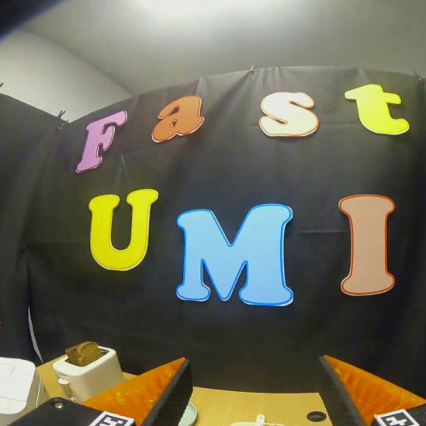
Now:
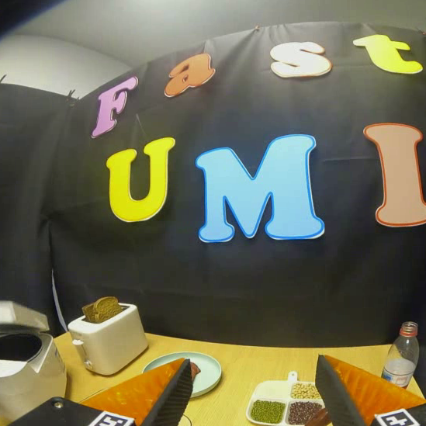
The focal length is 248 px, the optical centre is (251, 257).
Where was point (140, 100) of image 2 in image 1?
[127, 139]
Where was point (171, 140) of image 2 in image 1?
[155, 193]
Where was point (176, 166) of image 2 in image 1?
[158, 221]
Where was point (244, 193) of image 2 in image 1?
[221, 259]
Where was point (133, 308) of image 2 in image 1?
[112, 353]
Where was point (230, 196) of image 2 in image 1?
[207, 260]
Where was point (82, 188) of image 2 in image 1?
[64, 225]
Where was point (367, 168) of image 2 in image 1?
[338, 241]
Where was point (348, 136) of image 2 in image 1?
[323, 207]
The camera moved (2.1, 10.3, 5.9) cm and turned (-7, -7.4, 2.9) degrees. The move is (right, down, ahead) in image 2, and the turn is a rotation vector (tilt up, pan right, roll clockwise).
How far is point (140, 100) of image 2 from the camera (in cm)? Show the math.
In image 1: (127, 139)
Lens distortion: too large to triangulate
Estimated depth ≈ 69.4 cm
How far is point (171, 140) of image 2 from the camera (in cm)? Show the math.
In image 1: (155, 193)
Lens distortion: too large to triangulate
Estimated depth ≈ 67.4 cm
